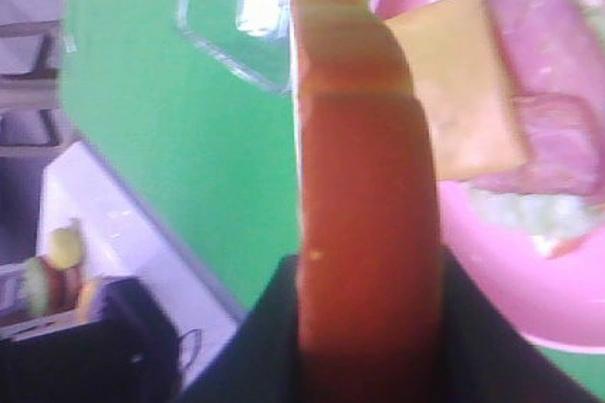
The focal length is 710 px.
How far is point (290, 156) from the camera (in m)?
0.494
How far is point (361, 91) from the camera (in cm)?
9.3
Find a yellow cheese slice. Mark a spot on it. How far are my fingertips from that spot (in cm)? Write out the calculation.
Where the fingertips would meet: pixel (353, 302), depth ≈ 12.0 cm
Yellow cheese slice: pixel (463, 85), depth ≈ 31.7 cm
Ahead = object depth - fingertip depth = 31.7 - 12.0 = 19.7 cm
Right of the fingertips ≈ 5.0 cm
Down from the fingertips ≈ -4.6 cm
Distance = √(ahead² + right² + down²) = √(19.7² + 5.0² + (-4.6)²) = 20.8 cm
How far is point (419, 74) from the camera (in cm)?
32.7
